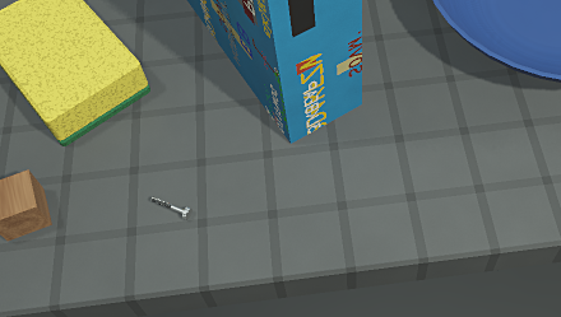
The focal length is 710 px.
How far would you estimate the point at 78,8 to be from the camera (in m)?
0.464

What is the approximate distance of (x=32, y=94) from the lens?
17.00 inches

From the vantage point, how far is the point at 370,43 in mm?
467

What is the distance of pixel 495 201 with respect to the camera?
400 millimetres

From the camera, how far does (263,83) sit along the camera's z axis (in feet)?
1.367

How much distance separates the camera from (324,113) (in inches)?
16.79

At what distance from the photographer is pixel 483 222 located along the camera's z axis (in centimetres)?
39.5

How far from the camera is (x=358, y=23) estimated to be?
1.229 feet

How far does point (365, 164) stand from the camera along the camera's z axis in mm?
421

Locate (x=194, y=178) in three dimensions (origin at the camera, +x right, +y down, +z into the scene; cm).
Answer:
(-5.0, 1.2, 42.8)
